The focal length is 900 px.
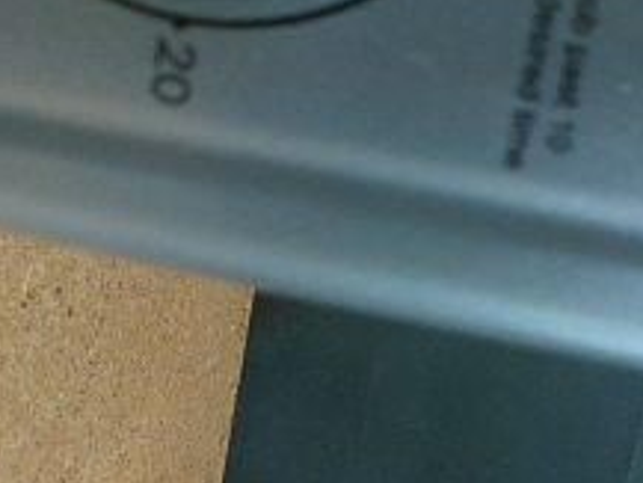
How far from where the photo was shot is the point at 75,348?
298 mm

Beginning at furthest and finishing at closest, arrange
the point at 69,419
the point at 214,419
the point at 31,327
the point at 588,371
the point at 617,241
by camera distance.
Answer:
the point at 214,419, the point at 588,371, the point at 69,419, the point at 31,327, the point at 617,241

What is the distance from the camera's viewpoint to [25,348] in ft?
0.885

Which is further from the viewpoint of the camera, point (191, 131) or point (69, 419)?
point (69, 419)

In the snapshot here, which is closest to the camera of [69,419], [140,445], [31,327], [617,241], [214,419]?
[617,241]

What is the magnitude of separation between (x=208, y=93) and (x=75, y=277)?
0.238m

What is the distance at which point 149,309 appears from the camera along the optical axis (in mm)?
345

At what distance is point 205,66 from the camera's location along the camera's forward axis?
2.42 inches

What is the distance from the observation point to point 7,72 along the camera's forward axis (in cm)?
6.4

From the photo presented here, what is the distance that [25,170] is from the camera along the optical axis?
65 millimetres

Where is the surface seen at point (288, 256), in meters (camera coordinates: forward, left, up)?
(0.062, 0.002, -0.001)

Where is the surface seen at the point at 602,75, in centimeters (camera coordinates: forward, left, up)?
(5.7, -1.8, 1.1)

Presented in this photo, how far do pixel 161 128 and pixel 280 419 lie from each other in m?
0.414

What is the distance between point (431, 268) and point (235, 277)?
14 millimetres

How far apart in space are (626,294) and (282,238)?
2.3 centimetres

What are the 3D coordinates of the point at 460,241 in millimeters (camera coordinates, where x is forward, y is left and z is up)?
(60, -9, 0)

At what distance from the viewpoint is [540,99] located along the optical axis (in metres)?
0.058

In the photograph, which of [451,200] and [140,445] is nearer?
[451,200]

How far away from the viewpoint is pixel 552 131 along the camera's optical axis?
0.058 m

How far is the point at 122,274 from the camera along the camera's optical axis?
1.045ft

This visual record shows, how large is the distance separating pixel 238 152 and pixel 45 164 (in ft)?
0.045
